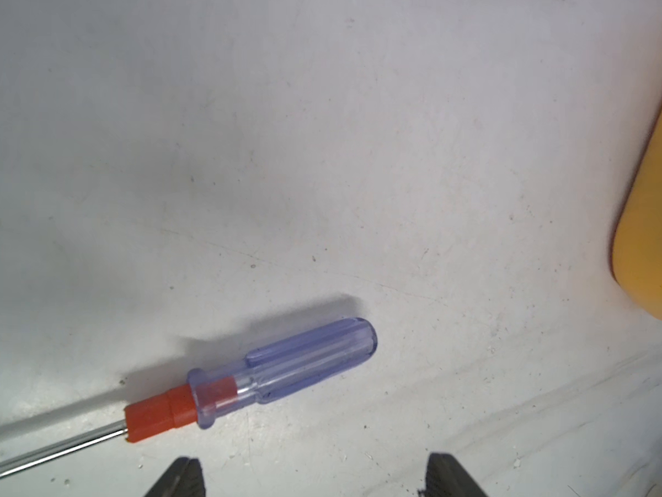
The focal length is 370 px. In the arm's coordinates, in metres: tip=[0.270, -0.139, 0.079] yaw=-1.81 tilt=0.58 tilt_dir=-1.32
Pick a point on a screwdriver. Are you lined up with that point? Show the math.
Screwdriver: at (152, 414)
Spot straight below the gripper: (228, 374)
Offset right in the picture ≈ -0.027 m
Offset up in the picture ≈ -0.007 m
Picture right, in the arm's axes = (cos(yaw), sin(yaw)) = (cos(-1.81), sin(-1.81)) = (-0.237, -0.972)
Picture up, in the arm's axes = (-sin(yaw), cos(yaw)) = (0.972, -0.237)
Move = offset right × picture right + offset up × picture up = -0.027 × (-0.237, -0.972) + (-0.007) × (0.972, -0.237) = (0.000, 0.028) m
New position = tip + move = (0.270, -0.139) + (0.000, 0.028) = (0.270, -0.111) m
Distance to move = √(0.000² + 0.028²) = 0.028 m
Lined up (within 0.02 m)? 0.028 ≥ 0.02, so no
